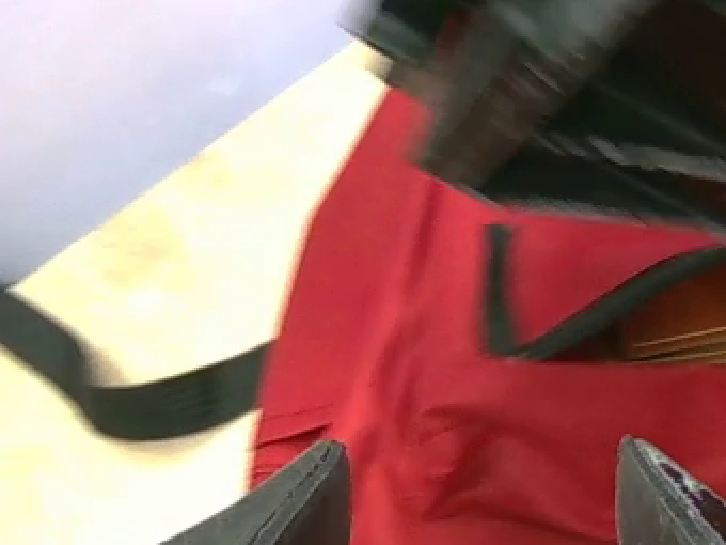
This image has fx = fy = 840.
### Work out how far the spot at pixel x=502, y=80 is from the camera's viewpoint.
a) 5.6 centimeters
b) 11.8 centimeters
b

### Depth estimate for the spot at pixel x=112, y=313, please.
a) 19.6 centimeters
b) 41.5 centimeters
c) 88.1 centimeters
b

### The spot at pixel x=502, y=80 from the spot at pixel x=171, y=321, distance?
a) 15.9 centimeters
b) 30.5 centimeters
c) 58.5 centimeters
b

### Is it the case that the spot at pixel x=398, y=334 is closer to the camera than the spot at pixel x=257, y=381?
a) No
b) Yes
b

### Need depth of the spot at pixel x=171, y=321 from the camera.
a) 20.1 centimeters
b) 40.0 centimeters
b

